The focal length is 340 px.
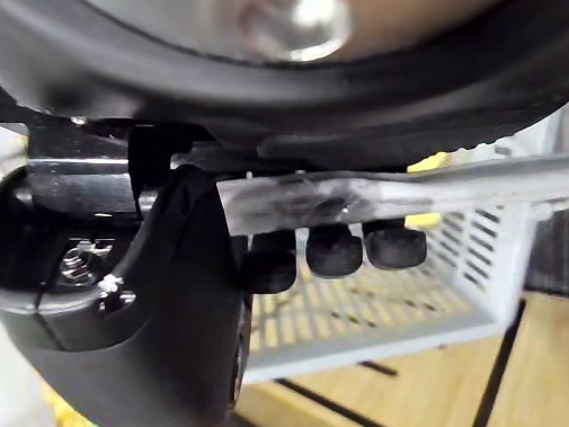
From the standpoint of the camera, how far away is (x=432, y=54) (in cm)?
4.9

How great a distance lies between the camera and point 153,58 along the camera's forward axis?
45 millimetres

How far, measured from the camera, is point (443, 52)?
4.8 cm

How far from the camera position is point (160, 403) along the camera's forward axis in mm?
61

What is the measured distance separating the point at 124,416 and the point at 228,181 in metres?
0.062

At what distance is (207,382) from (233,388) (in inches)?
1.01

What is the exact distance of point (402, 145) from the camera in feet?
0.221

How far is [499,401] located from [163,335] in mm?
416

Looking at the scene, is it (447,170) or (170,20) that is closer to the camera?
(170,20)

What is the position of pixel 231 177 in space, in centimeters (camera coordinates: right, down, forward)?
(-1.6, -1.0, 10.0)

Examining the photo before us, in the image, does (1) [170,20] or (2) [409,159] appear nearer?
(1) [170,20]

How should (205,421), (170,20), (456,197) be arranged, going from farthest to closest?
(456,197) → (205,421) → (170,20)

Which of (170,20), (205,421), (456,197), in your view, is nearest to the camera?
(170,20)

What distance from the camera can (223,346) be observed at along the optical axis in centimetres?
7.9

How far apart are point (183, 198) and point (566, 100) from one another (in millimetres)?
70

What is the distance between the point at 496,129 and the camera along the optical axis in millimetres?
64

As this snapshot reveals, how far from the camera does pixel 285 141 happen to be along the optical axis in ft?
0.209

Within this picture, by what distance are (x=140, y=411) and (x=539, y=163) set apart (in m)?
0.144

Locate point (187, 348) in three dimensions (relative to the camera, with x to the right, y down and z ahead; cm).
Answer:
(-1.8, 2.5, 6.1)

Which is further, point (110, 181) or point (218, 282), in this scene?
point (218, 282)

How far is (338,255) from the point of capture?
0.116m

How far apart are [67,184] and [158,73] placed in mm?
22

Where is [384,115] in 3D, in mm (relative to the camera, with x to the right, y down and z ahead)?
(15, -15, 54)
